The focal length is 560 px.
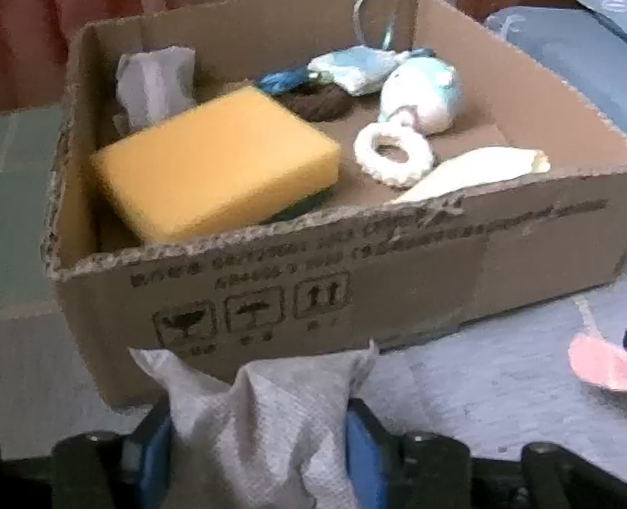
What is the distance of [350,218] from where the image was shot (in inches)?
6.93

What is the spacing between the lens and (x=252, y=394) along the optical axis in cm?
14.7

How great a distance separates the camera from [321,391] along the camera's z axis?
0.15 metres

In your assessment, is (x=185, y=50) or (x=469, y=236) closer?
(x=469, y=236)

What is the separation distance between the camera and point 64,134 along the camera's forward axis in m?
0.22

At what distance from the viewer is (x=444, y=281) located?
214 millimetres

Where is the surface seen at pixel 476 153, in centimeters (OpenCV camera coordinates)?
(7.5, -4.6, 24.6)

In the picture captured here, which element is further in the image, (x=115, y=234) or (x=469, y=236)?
(x=115, y=234)

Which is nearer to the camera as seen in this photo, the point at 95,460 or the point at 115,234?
the point at 95,460

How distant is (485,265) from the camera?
21.6 centimetres

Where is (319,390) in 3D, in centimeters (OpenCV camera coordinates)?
(0.2, 3.7, 14.9)

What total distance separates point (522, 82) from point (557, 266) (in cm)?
12.8

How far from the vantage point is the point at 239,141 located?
25.9 centimetres

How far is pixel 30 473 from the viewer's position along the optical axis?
8.9 cm

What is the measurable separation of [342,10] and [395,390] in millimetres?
283

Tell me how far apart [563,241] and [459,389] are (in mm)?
77

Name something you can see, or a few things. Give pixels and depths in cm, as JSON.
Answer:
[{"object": "grey cloth", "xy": [270, 449], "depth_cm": 13.7}]

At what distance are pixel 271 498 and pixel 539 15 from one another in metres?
1.08
